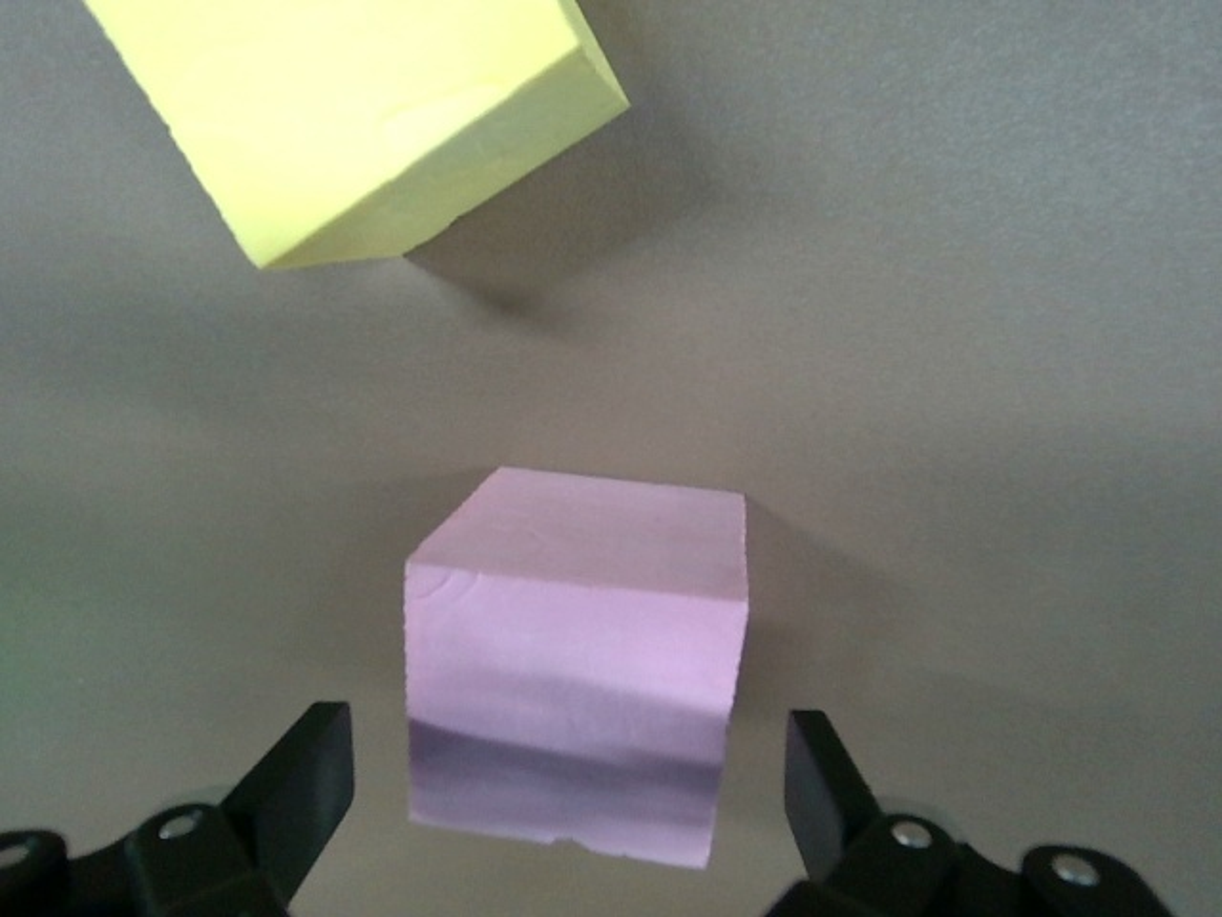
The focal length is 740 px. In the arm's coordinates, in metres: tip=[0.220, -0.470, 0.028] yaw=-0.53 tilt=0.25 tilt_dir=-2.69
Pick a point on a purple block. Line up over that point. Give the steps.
Purple block: pixel (575, 610)
Going straight down, the gripper lands at: (570, 746)
Error right in the picture ≈ 0.009 m
Error up in the picture ≈ 0.047 m
Picture right, in the arm's axes = (cos(yaw), sin(yaw)) = (cos(-0.53), sin(-0.53)) = (0.863, -0.506)
Picture up, in the arm's axes = (-sin(yaw), cos(yaw)) = (0.506, 0.863)
Move = error right · picture right + error up · picture up = 0.009 · (0.863, -0.506) + 0.047 · (0.506, 0.863) = (0.032, 0.036) m
Goal = tip + move = (0.220, -0.470) + (0.032, 0.036) = (0.252, -0.434) m
Distance to move = √(0.032² + 0.036²) = 0.048 m
Lined up before moving (within 0.02 m)? 0.048 ≥ 0.02, so no
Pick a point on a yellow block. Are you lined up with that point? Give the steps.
Yellow block: pixel (340, 125)
Going straight down, the gripper lands at: (570, 746)
Error right in the picture ≈ -0.026 m
Error up in the picture ≈ 0.125 m
Picture right, in the arm's axes = (cos(yaw), sin(yaw)) = (cos(-0.53), sin(-0.53)) = (0.863, -0.506)
Picture up, in the arm's axes = (-sin(yaw), cos(yaw)) = (0.506, 0.863)
Move = error right · picture right + error up · picture up = -0.026 · (0.863, -0.506) + 0.125 · (0.506, 0.863) = (0.041, 0.121) m
Goal = tip + move = (0.220, -0.470) + (0.041, 0.121) = (0.261, -0.349) m
Distance to move = √(0.041² + 0.121²) = 0.128 m
Lined up (within 0.02 m)? 0.128 ≥ 0.02, so no
